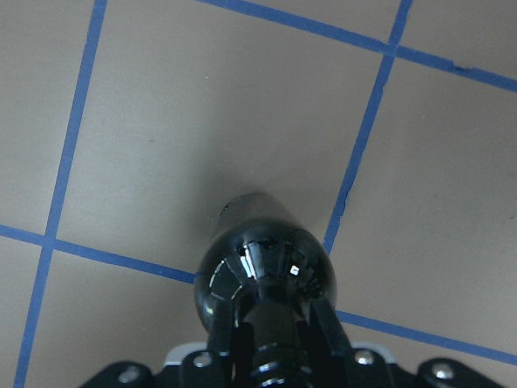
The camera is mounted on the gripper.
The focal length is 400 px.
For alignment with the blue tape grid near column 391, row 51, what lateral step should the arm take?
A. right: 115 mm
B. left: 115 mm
A.
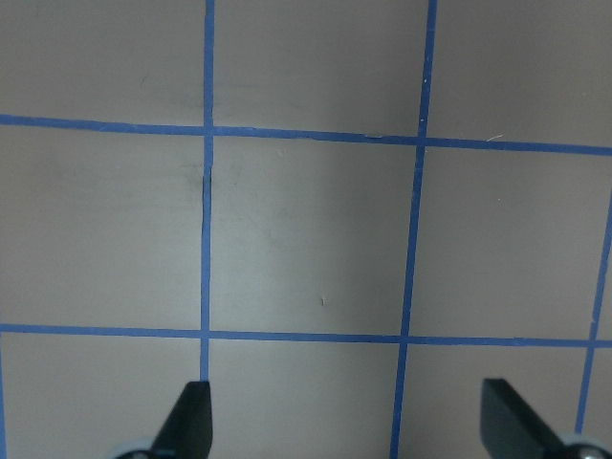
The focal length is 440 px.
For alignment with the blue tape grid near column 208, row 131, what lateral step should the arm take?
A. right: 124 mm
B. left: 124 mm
B.
